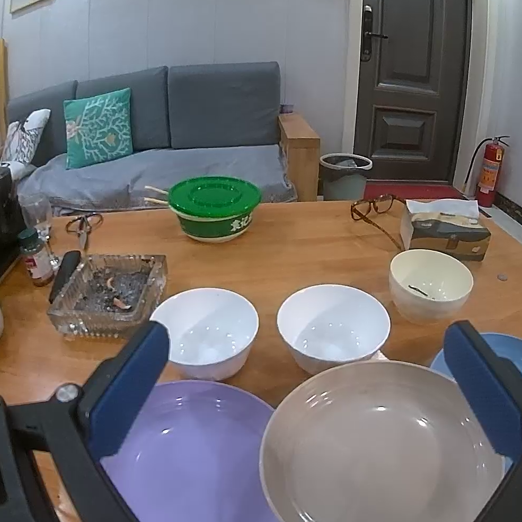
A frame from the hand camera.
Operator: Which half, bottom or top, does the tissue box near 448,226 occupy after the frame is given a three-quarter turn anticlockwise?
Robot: Bottom
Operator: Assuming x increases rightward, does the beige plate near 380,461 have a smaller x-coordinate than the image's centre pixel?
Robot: No
